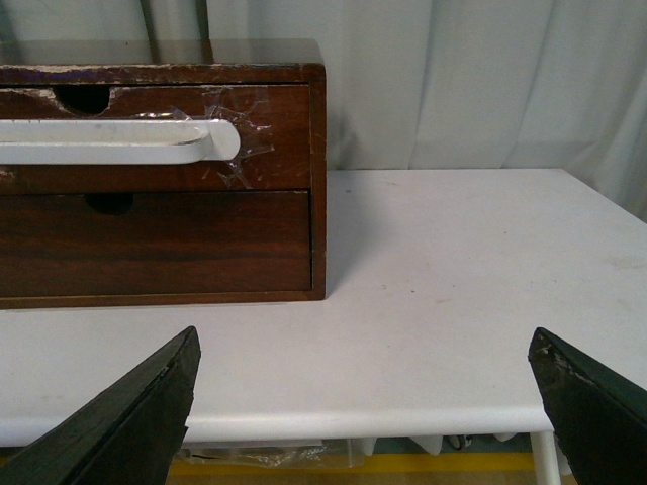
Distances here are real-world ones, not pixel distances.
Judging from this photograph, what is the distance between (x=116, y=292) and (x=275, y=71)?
0.818 ft

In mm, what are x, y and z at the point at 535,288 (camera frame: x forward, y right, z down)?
(412, 218, 42)

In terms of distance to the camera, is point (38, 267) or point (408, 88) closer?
point (38, 267)

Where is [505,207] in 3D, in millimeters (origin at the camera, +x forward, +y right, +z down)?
(571, 260, -57)

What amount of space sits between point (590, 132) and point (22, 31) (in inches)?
34.33

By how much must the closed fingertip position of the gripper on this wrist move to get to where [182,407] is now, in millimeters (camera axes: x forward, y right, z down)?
(-10, -40, 14)

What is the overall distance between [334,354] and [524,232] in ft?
1.06

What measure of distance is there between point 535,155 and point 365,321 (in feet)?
1.64

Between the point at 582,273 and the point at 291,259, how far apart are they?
320 mm

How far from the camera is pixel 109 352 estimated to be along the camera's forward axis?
1.107 ft

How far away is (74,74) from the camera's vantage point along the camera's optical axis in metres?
0.28

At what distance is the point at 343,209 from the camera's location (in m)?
0.57

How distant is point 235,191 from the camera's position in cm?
32.5

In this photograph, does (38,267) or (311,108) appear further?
(38,267)

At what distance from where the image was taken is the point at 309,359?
0.33 m

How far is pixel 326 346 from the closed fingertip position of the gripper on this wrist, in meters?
0.25

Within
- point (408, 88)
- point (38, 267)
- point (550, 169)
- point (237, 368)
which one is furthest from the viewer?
point (550, 169)

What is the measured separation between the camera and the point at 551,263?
17.83 inches

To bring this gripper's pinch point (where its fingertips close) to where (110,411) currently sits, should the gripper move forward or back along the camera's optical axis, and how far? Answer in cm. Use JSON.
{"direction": "back", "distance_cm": 3.1}

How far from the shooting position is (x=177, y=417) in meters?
0.09

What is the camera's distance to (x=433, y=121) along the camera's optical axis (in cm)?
63.4

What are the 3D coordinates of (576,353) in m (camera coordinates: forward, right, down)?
(0.087, 0.055, 0.023)

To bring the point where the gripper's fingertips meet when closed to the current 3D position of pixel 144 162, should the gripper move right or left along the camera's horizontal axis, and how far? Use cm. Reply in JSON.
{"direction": "left", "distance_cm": 13.0}

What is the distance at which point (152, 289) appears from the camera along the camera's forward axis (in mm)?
375

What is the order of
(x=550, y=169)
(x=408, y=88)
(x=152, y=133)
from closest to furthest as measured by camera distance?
(x=152, y=133) < (x=408, y=88) < (x=550, y=169)

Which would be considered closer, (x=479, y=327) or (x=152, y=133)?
(x=152, y=133)

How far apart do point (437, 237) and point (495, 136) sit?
0.27 meters
